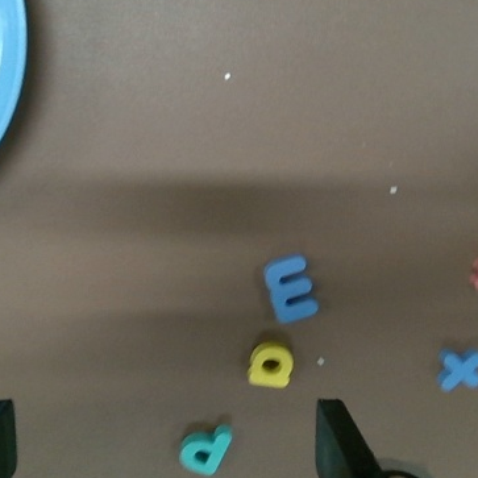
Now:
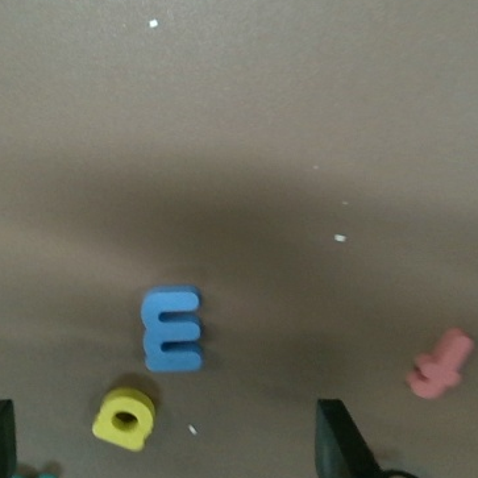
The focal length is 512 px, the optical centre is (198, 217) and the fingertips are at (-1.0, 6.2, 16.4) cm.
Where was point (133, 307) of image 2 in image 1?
[259, 278]
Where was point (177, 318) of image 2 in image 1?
[293, 279]
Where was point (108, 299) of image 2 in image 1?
[239, 277]
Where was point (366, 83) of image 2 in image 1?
[385, 75]
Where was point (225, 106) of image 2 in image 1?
[290, 119]
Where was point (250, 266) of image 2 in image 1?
[335, 228]
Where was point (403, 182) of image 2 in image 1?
[428, 138]
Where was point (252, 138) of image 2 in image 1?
[314, 137]
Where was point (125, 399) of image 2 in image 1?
[268, 349]
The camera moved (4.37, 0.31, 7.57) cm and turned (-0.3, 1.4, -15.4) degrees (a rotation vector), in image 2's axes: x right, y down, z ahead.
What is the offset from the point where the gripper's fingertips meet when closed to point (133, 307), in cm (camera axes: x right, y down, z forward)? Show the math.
In image 1: (259, 278)
Lens distortion: small
Corrected for the turn = (259, 278) rotated by (0.3, -1.4, 15.4) degrees = (229, 287)
Disparity in x = 229 - 133 = 96 px
Pixels from centre = 229 - 198 = 31 px
Depth = (focal length × move right - pixels from centre × move ahead) / disparity = (512 × 4.37 - 31 × 7.57) / 96 = (2237.44 - 234.67) / 96 = 2002.77 / 96 = 20.9 cm
Right of the camera = (x - centre x) × depth / focal length = (133 - 198) × 20.9 / 512 = -2.7 cm
Down from the camera = (y - centre y) × depth / focal length = (307 - 217) × 20.9 / 512 = 3.7 cm
Offset = (right, down, depth) - fingertips = (-2.7, 3.7, 20.9) - (-1.0, 6.2, 16.4) = (-1.7, -2.5, 4.5) cm
Is that point where the fingertips would close? no
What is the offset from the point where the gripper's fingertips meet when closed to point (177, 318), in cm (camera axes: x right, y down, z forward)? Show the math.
In image 1: (293, 279)
Lens distortion: small
Corrected for the turn = (293, 279) rotated by (0.3, -1.4, 15.4) degrees = (261, 297)
Disparity in x = 261 - 177 = 84 px
Pixels from centre = 261 - 198 = 63 px
Depth = (focal length × move right - pixels from centre × move ahead) / disparity = (512 × 4.37 - 63 × 7.57) / 84 = (2237.44 - 476.91) / 84 = 1760.53 / 84 = 21.0 cm
Right of the camera = (x - centre x) × depth / focal length = (177 - 198) × 21.0 / 512 = -0.9 cm
Down from the camera = (y - centre y) × depth / focal length = (318 - 217) × 21.0 / 512 = 4.1 cm
Offset = (right, down, depth) - fingertips = (-0.9, 4.1, 21.0) - (-1.0, 6.2, 16.4) = (0.1, -2.1, 4.6) cm
Is that point where the fingertips would close? no
